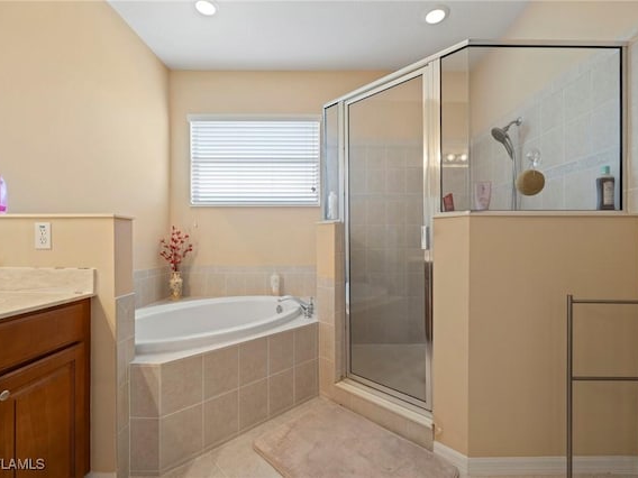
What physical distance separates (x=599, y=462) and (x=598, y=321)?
0.66m

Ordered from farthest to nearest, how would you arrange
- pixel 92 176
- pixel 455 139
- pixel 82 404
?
1. pixel 92 176
2. pixel 455 139
3. pixel 82 404

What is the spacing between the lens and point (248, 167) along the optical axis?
3.08m

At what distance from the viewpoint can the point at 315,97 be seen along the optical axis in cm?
303

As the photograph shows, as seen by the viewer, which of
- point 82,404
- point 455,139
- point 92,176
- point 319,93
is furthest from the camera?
point 319,93

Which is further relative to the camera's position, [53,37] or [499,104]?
[499,104]

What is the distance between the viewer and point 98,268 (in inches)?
55.7

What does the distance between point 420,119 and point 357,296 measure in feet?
3.88

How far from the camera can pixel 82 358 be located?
1368 mm

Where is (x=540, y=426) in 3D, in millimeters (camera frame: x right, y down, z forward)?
(1037, 878, 1469)

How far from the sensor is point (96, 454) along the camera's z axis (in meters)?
1.42

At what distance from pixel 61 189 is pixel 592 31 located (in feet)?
10.1

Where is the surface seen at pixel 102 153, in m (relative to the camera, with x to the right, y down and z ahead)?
(-1.46, -0.58, 2.20)

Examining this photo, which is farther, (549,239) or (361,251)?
(361,251)

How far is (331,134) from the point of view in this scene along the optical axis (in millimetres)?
2311

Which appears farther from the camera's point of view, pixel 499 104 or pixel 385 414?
pixel 499 104

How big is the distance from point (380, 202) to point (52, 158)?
6.47 feet

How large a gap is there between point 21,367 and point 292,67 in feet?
9.30

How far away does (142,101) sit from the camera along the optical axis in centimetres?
262

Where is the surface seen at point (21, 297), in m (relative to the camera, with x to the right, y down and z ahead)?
(-1.17, 0.23, 1.30)

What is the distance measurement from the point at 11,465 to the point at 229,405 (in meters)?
0.84

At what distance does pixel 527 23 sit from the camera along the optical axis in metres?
2.15

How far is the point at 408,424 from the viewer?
5.58 feet
